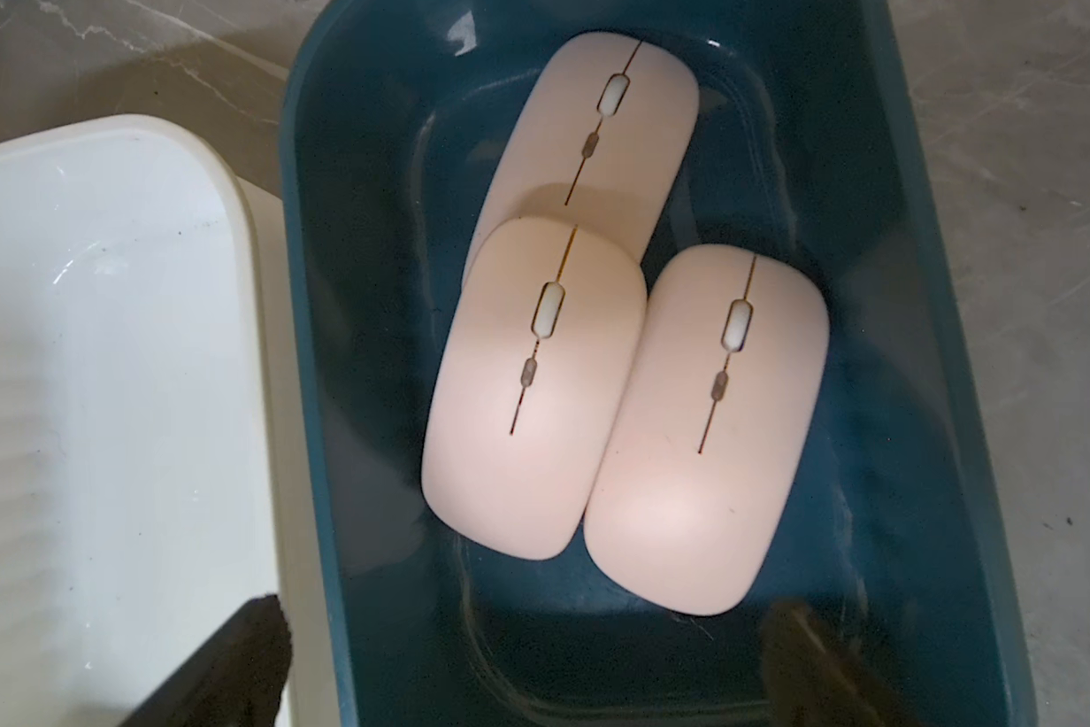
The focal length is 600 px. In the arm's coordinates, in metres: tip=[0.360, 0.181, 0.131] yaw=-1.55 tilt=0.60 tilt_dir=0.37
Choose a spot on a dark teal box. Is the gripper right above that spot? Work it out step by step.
Dark teal box: pixel (341, 309)
Going straight down, the gripper lands at: (578, 494)
Error right in the picture ≈ -0.069 m
Error up in the picture ≈ 0.053 m
Picture right, in the arm's axes = (cos(yaw), sin(yaw)) = (cos(-1.55), sin(-1.55)) = (0.021, -1.000)
Picture up, in the arm's axes = (-sin(yaw), cos(yaw)) = (1.000, 0.021)
Move = error right × picture right + error up × picture up = -0.069 × (0.021, -1.000) + 0.053 × (1.000, 0.021) = (0.052, 0.070) m
Target = tip + move = (0.360, 0.181) + (0.052, 0.070) = (0.412, 0.251) m
Length of the move = √(0.052² + 0.070²) = 0.087 m
Lined up (within 0.02 m)? 0.087 ≥ 0.02, so no
